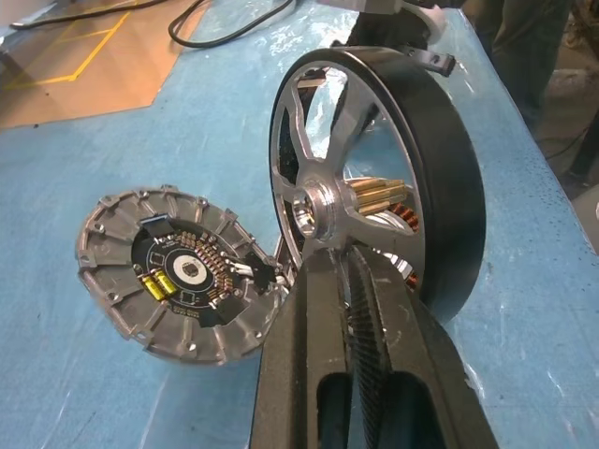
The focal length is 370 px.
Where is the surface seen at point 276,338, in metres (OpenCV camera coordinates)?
(-0.005, 0.020, 0.067)

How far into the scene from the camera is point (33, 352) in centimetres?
21.9

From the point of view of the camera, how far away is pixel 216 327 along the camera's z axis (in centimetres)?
14.8

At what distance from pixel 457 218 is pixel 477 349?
11.3 centimetres

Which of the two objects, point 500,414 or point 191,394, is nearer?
point 500,414

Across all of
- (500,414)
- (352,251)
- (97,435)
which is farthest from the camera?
(97,435)

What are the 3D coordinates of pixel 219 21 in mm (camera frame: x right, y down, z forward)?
(-103, -258, 457)

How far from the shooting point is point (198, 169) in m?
0.291

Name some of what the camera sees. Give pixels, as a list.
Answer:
- spoked rotor (375, 177)

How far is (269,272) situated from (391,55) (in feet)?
0.379

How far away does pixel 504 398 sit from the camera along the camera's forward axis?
156 mm

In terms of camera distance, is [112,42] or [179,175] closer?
[179,175]

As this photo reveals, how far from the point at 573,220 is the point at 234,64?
1.089 ft

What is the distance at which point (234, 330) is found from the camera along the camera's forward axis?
0.152 m

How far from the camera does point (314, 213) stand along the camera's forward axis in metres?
0.115

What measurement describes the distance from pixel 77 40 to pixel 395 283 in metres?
0.637

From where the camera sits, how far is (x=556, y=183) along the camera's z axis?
0.219m

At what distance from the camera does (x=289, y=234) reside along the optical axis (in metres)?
0.172
